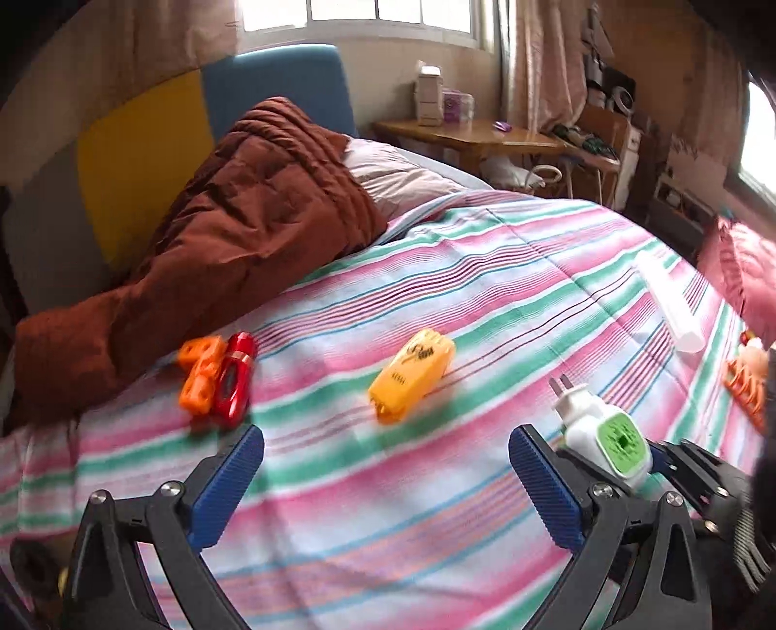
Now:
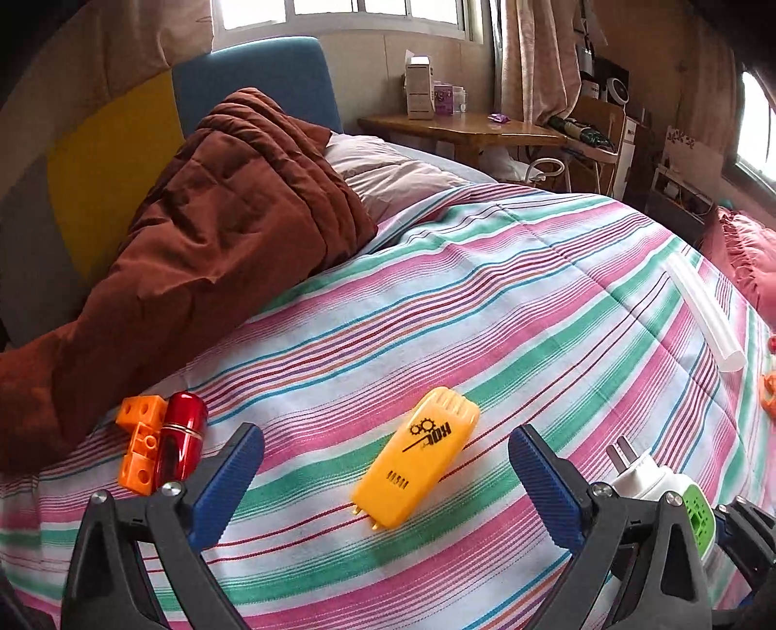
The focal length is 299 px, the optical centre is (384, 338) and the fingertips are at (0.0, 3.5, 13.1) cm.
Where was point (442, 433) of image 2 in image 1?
[428, 353]
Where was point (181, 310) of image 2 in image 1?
[238, 276]
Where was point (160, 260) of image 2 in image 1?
[219, 239]
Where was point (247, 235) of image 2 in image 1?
[288, 224]
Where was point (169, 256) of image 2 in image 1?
[225, 236]
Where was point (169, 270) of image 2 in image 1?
[228, 246]
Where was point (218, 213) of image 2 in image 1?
[262, 206]
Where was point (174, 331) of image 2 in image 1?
[231, 292]
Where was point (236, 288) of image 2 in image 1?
[278, 265]
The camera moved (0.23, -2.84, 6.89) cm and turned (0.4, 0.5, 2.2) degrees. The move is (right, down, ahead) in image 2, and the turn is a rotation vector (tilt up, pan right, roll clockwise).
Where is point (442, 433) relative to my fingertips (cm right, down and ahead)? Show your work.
Same point in image 1: (428, 353)
Lens distortion: small
With the camera's turn undone = (428, 353) rotated by (-0.4, -0.5, -2.2) degrees = (426, 353)
Parallax in y = 353 - 433 = -80 px
Pixels from centre = 353 - 338 = 15 px
Depth = (focal length · move down - pixels from centre · move ahead) / parallax = (299 · (-2.84) - 15 · 6.89) / (-80) = (-849.16 - 103.35) / (-80) = -952.51 / (-80) = 11.9 cm
Right of the camera ≈ 2.4 cm
Down from the camera ≈ 4.0 cm
From the fingertips = (right, down, depth) - fingertips = (2.4, 4.0, 11.9) - (0.0, 3.5, 13.1) = (2.4, 0.5, -1.2) cm
Between the fingers? maybe
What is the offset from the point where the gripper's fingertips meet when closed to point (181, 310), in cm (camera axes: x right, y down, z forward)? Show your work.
Same point in image 1: (238, 276)
Lens distortion: too large to triangulate
Estimated depth ≈ 15.9 cm
Right of the camera ≈ -13.1 cm
Down from the camera ≈ -1.8 cm
From the fingertips = (right, down, depth) - fingertips = (-13.1, -1.8, 15.9) - (0.0, 3.5, 13.1) = (-13.1, -5.3, 2.8) cm
Between the fingers? no
